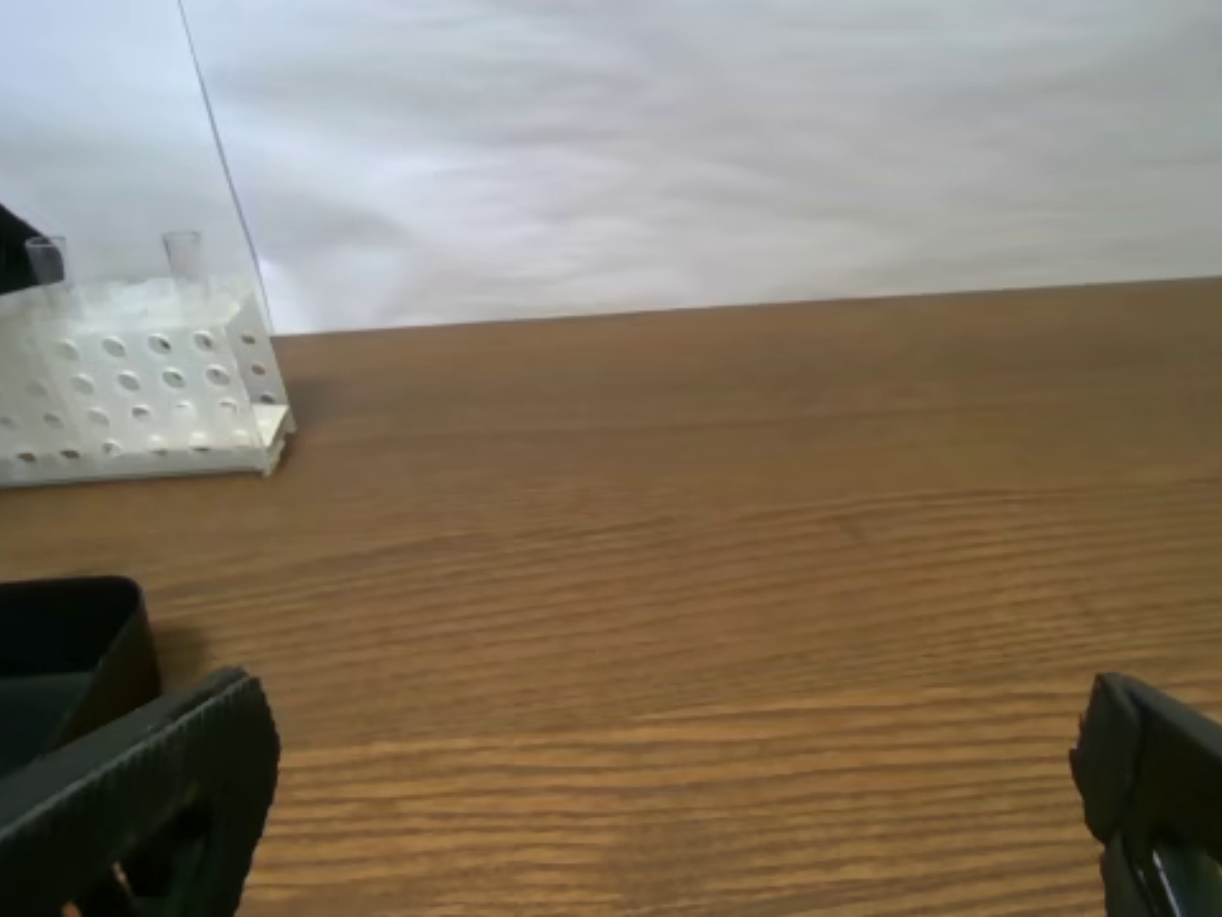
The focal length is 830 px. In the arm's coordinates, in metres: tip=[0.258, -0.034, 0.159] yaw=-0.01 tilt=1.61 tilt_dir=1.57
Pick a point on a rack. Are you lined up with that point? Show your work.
Rack: pixel (90, 383)
Where the gripper would land if it went straight down: below the picture
Offset right in the picture ≈ -0.323 m
Offset up in the picture ≈ 0.290 m
Picture right, in the arm's axes = (cos(yaw), sin(yaw)) = (cos(-0.01), sin(-0.01)) = (1.000, -0.010)
Picture up, in the arm's axes = (-sin(yaw), cos(yaw)) = (0.010, 1.000)
Move = offset right · picture right + offset up · picture up = -0.323 · (1.000, -0.010) + 0.290 · (0.010, 1.000) = (-0.320, 0.293) m
New position = tip + move = (0.258, -0.034) + (-0.320, 0.293) = (-0.062, 0.259) m
Distance to move = √((-0.320)² + 0.293²) = 0.434 m
Lined up (within 0.02 m)? 0.434 ≥ 0.02, so no
